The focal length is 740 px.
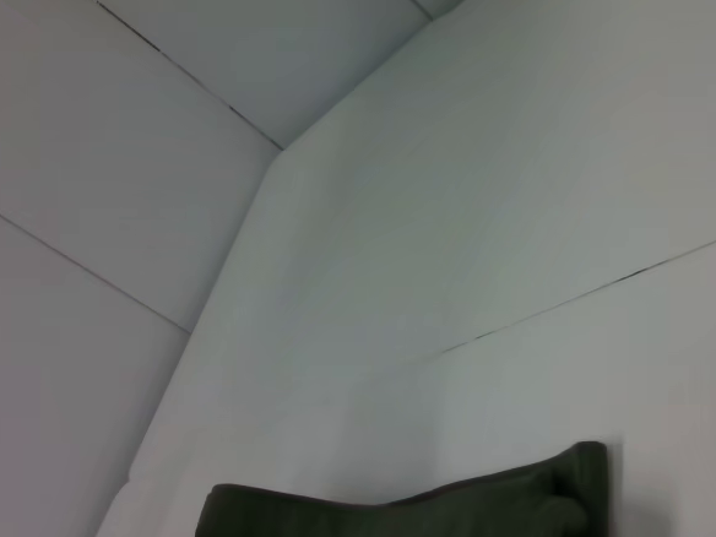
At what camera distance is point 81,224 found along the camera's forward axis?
1008 millimetres

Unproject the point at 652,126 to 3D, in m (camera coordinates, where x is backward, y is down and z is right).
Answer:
(-0.475, -0.090, 0.187)

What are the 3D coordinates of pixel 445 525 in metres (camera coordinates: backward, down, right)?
(-0.383, 0.132, 0.045)

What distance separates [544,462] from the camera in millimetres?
372

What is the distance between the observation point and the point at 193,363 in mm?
963

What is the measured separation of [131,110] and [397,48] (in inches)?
15.87

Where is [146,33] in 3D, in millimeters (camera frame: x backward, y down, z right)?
(-1129, -354, -318)

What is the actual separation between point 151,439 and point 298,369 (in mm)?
324

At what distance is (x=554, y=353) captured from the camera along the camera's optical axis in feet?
1.39

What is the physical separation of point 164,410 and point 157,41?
0.56m

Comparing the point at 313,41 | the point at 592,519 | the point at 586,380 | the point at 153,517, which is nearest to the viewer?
the point at 592,519

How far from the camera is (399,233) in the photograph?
685 mm

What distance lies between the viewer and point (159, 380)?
3.334 ft

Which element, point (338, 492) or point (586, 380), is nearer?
point (586, 380)

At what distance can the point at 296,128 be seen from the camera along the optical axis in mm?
1213

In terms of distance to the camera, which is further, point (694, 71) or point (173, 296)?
point (173, 296)

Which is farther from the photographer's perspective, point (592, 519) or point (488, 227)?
point (488, 227)

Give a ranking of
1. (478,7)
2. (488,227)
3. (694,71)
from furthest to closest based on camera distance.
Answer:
(478,7) > (488,227) > (694,71)

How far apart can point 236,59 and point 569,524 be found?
948mm

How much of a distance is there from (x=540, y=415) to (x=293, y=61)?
0.82m

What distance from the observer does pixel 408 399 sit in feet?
1.68

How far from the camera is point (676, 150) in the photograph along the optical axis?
44.4 cm

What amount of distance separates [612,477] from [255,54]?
91.1cm
